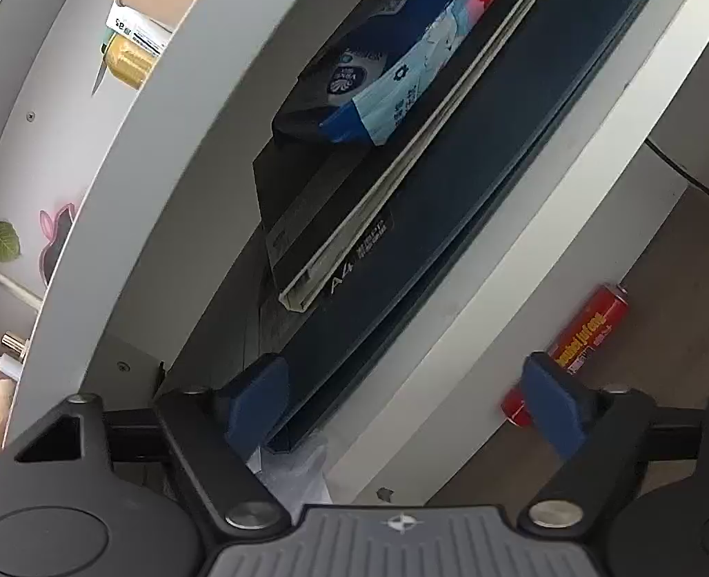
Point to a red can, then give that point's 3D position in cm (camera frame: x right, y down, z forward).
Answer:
(592,326), at (41.8, 7.4, 84.3)

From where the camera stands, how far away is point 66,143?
601mm

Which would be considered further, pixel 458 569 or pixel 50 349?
pixel 50 349

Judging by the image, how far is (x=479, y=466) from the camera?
0.985m

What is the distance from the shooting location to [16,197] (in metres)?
0.620

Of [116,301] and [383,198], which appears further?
[383,198]

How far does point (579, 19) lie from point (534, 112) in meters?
0.041

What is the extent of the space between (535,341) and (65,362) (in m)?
0.882

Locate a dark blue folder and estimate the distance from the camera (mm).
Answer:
[516, 140], 144 mm

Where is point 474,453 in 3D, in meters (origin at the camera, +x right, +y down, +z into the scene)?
(0.241, 0.344, 1.010)

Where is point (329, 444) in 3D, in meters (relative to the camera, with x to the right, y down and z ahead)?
(-0.009, 0.050, 0.159)

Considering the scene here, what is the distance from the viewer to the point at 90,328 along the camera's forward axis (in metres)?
0.103

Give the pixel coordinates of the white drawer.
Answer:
(572,223)

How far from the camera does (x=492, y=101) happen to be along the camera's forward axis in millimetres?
162

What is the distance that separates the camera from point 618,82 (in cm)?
12.4

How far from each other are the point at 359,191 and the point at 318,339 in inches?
2.16

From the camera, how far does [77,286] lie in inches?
3.89

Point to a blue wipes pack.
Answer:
(413, 57)

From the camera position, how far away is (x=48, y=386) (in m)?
0.109

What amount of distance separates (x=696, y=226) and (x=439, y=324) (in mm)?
842

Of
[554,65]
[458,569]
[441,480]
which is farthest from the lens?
[441,480]
